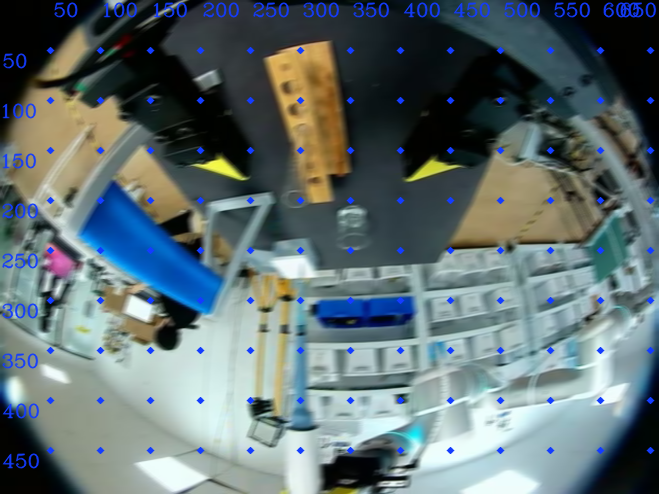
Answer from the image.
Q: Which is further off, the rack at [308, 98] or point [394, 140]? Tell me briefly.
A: Probably point [394, 140].
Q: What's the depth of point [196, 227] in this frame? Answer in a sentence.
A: It's roughly 4.9ft from the lens.
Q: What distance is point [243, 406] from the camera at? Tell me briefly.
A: Around 6.4ft.
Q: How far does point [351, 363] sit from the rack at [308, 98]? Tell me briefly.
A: Straight line: 5.9ft.
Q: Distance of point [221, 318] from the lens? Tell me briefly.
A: Depth: 8.2ft.
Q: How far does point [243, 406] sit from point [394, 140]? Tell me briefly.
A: 9.1ft
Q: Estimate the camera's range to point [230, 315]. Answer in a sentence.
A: It's roughly 8.3ft from the lens.
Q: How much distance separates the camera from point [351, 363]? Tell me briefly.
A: Estimated at 5.3ft.
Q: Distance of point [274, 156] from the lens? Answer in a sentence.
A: Point [274, 156] sits about 1.2ft away.
